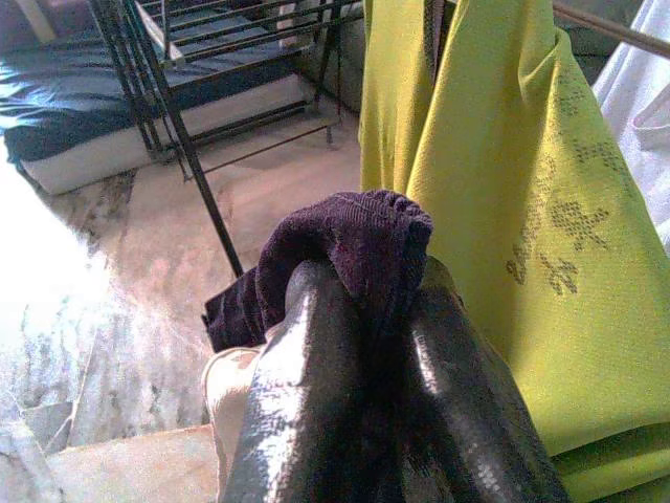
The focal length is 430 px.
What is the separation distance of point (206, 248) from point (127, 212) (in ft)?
0.910

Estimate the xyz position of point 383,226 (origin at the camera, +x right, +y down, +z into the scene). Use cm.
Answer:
(0.6, -0.4, 6.4)

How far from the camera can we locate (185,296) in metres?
0.969

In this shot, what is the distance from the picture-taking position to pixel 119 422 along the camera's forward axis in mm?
796

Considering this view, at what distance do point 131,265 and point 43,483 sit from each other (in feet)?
1.541

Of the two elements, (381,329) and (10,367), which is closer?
(381,329)

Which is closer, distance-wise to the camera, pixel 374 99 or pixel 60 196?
pixel 374 99

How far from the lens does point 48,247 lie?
1.069 m

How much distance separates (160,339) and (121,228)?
14.53 inches

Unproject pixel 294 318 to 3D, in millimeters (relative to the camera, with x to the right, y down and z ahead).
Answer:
(-7, 10, 66)

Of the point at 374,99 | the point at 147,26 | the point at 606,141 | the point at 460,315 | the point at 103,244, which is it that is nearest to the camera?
the point at 460,315

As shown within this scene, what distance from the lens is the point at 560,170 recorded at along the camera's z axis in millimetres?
154

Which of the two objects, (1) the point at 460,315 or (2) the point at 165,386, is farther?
(2) the point at 165,386

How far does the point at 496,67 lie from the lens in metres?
0.171

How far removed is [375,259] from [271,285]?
0.041 meters

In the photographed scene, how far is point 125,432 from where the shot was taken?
785 mm

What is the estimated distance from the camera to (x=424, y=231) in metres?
0.064

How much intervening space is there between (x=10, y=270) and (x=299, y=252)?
1.235m

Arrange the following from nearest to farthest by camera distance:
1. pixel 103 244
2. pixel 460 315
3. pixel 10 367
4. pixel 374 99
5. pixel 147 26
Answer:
pixel 460 315, pixel 374 99, pixel 147 26, pixel 10 367, pixel 103 244

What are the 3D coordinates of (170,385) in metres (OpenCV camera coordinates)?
(-0.339, 0.262, 0.839)

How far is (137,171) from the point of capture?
125.1cm

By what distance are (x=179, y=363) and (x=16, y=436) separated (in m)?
0.309

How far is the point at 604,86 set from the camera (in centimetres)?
62.9
